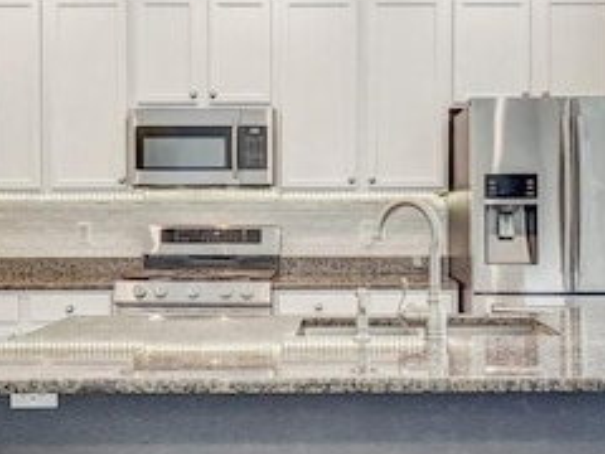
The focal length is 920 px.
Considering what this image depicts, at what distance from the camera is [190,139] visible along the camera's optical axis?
459 cm

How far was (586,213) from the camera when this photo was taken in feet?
13.6

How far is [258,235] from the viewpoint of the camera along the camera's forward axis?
4.89m

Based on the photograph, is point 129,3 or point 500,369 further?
point 129,3

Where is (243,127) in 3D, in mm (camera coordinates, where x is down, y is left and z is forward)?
(-502, 296, 4586)

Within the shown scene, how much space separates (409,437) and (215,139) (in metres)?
2.66

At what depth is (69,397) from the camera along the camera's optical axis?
2194 mm

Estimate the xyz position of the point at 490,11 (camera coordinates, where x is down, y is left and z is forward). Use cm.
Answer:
(-110, -96, 463)

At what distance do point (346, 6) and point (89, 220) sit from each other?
1.81 metres

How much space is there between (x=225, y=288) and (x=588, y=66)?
215cm

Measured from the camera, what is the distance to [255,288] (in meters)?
4.46

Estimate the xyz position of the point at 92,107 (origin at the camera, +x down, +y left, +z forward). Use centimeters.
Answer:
(-62, 108, 470)

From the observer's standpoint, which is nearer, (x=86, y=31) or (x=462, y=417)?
(x=462, y=417)

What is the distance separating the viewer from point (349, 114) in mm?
4688

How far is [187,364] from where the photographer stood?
2.06m

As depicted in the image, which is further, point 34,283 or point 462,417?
point 34,283

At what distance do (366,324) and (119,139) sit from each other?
2.60 meters

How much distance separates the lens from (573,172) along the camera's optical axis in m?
4.15

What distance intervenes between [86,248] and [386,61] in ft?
6.28

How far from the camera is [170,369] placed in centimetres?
201

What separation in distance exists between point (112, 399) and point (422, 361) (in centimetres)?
74
